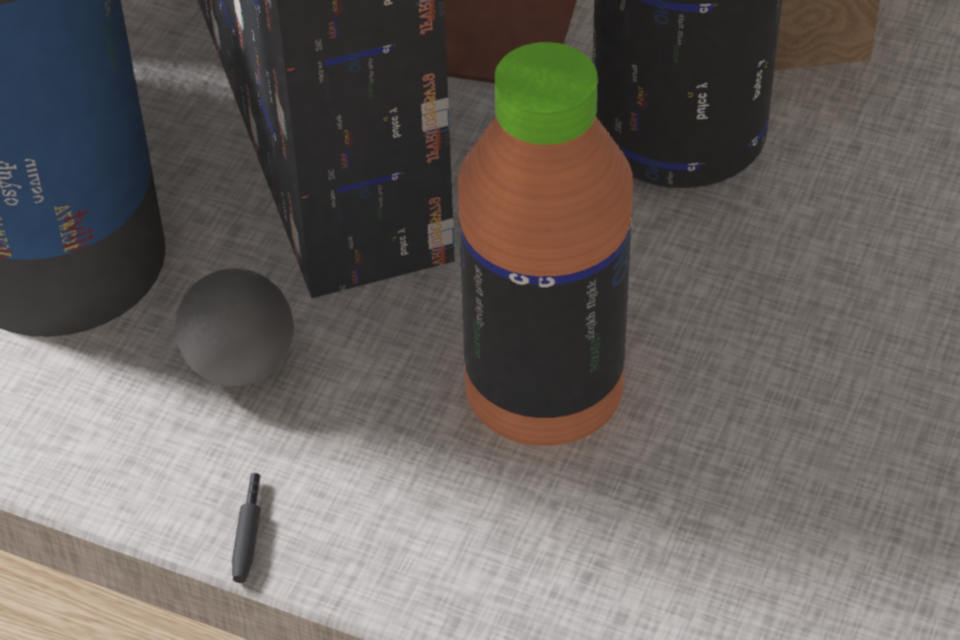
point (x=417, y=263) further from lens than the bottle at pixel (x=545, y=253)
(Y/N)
Y
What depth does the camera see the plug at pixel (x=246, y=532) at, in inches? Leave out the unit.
27.6
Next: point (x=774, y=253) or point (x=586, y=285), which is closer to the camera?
point (x=586, y=285)
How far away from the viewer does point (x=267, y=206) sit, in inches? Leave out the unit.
31.7
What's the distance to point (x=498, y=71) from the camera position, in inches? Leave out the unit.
25.3
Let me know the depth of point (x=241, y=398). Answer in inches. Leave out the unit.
29.4
